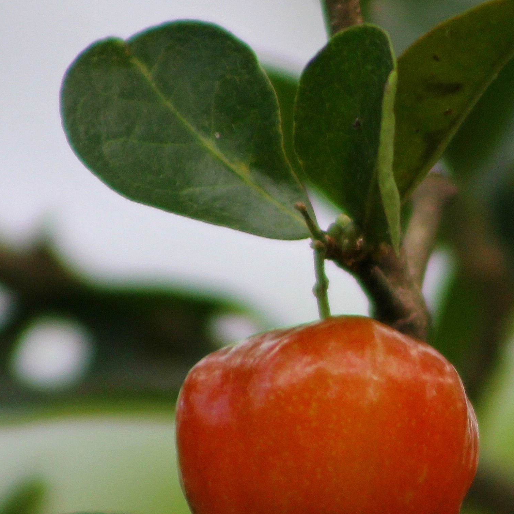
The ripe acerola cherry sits 0.139 m from the camera.
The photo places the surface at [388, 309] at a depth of 0.143 m.
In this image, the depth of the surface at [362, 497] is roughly 0.137 m.
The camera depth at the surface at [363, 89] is 0.135 m.
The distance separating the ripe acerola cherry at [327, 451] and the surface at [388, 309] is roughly 0.012 m.
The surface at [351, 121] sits 0.137 m from the camera.
